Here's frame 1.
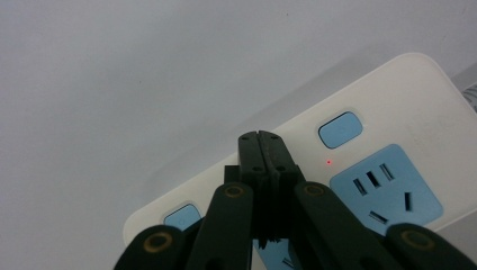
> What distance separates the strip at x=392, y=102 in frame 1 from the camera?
106 millimetres
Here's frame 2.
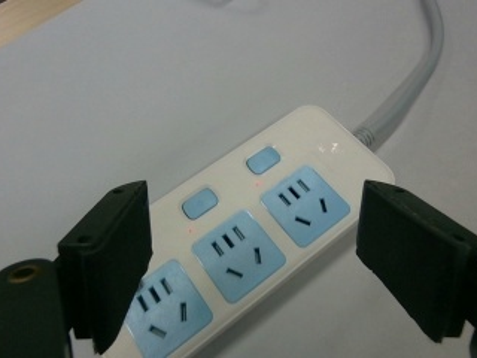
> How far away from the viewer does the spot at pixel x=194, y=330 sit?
141 millimetres
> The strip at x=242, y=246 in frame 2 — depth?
157 millimetres
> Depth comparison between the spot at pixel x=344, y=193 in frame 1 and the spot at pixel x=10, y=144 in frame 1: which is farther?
the spot at pixel x=10, y=144 in frame 1
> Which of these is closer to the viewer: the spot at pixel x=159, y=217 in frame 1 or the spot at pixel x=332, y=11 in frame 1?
the spot at pixel x=159, y=217 in frame 1
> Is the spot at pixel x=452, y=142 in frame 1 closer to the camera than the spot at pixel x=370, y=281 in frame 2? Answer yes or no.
yes
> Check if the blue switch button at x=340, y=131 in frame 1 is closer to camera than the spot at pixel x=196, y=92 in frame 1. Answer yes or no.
yes
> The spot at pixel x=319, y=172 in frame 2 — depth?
174 millimetres
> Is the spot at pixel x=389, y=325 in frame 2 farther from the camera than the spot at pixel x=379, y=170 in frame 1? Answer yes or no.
yes
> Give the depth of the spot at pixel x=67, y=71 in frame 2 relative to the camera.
255 millimetres
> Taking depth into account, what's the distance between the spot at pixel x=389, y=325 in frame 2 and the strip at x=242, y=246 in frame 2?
88 millimetres
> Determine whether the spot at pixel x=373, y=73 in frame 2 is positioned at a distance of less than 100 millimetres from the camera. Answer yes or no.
no
